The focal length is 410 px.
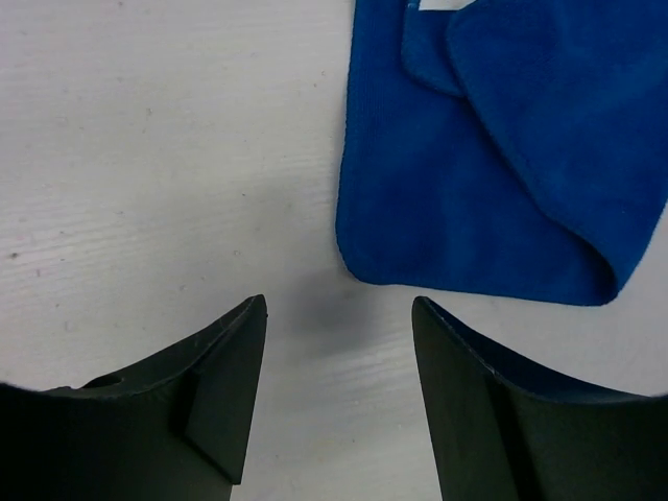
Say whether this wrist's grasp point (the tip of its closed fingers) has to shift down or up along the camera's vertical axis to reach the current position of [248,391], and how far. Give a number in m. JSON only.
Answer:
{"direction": "down", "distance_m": 0.022}

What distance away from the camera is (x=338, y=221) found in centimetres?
17.9

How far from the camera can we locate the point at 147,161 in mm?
169

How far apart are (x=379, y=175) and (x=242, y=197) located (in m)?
0.060

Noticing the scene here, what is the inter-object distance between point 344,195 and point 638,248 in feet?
0.473

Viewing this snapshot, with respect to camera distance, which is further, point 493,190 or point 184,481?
point 493,190

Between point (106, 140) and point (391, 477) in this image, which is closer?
point (106, 140)

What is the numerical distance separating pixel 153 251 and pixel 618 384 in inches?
9.41

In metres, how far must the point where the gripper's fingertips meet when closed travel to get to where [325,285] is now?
0.037

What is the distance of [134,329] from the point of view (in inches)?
6.88

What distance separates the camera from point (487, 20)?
0.171 metres

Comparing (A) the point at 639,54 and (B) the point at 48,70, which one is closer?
(B) the point at 48,70

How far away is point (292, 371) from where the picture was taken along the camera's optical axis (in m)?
0.187

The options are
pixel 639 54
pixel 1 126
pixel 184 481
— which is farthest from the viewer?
pixel 639 54

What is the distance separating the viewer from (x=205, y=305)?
0.585 feet

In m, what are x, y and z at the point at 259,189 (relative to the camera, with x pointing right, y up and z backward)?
(-0.036, 0.029, -0.177)

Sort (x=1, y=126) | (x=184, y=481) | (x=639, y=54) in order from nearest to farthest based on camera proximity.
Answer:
(x=184, y=481) → (x=1, y=126) → (x=639, y=54)

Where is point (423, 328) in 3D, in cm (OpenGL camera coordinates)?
(2.6, -2.3, -13.2)

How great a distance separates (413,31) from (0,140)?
0.566 ft

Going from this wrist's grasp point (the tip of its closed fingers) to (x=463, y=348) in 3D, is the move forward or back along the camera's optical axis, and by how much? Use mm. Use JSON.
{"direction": "back", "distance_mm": 53}

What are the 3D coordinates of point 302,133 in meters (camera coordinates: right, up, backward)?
(-0.017, 0.054, -0.178)

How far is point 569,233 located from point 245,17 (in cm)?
17.4

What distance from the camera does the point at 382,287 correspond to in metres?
0.190

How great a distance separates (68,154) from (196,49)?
6.8 centimetres

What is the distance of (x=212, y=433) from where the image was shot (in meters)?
0.089

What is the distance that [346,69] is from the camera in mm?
178

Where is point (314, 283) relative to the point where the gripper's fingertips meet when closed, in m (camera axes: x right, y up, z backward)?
(-0.011, 0.006, -0.035)
